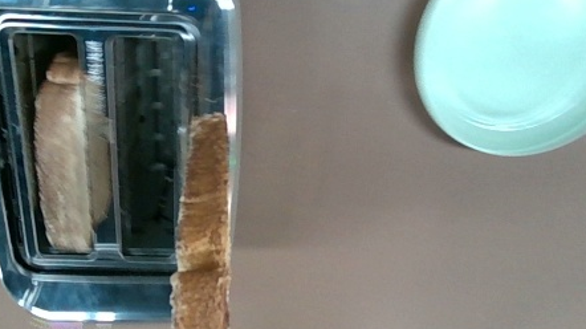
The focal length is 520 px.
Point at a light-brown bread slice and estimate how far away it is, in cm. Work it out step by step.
Pixel: (204, 255)
Opposite edges: (176, 252), (229, 253)
Apparent span = sqrt((229 - 176)^2 + (253 - 252)^2) = 53 px
True span ≈ 1.5 cm
Depth = focal length * true span / apparent span = 520 * 1.5 / 53 = 14.7 cm
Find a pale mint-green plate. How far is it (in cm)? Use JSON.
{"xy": [538, 35], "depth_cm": 44.9}
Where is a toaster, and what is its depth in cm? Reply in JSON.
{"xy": [96, 3], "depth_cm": 25.9}
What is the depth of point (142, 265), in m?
0.332
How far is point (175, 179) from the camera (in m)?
0.314
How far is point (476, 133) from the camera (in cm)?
47.7
